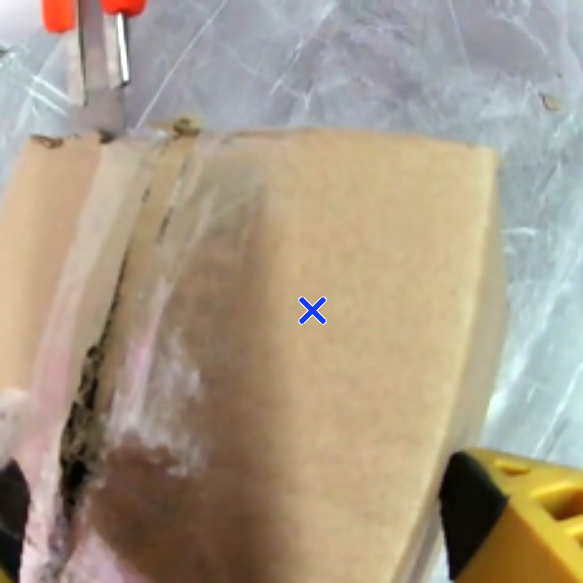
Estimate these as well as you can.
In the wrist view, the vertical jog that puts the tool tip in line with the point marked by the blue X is 33 mm up.
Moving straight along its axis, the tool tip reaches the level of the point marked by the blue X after 11 mm.
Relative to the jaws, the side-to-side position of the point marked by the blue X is 10 mm right.
